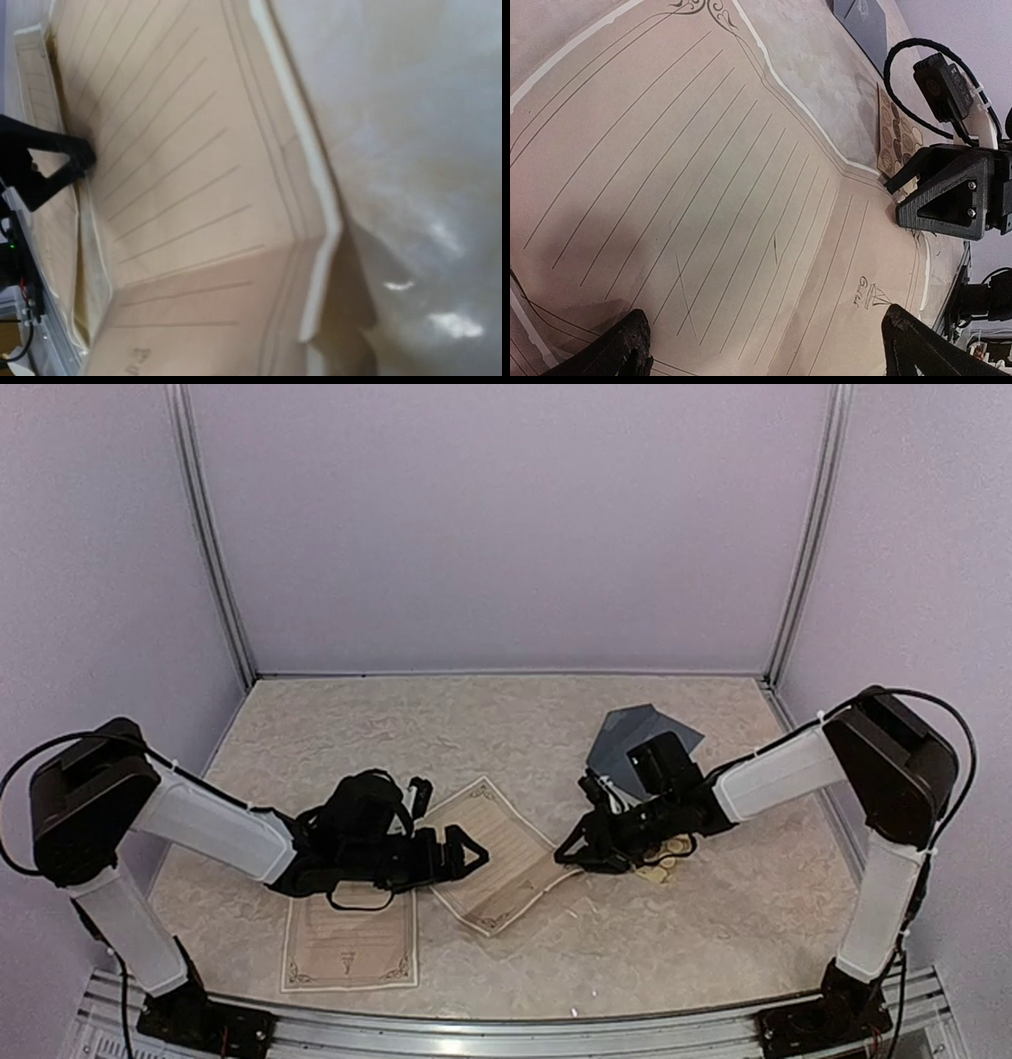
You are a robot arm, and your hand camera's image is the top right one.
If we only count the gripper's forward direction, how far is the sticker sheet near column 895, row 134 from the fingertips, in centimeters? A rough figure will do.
22 centimeters in the pointing direction.
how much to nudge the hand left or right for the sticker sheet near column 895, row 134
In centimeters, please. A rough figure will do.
Should be 15 centimeters to the right.
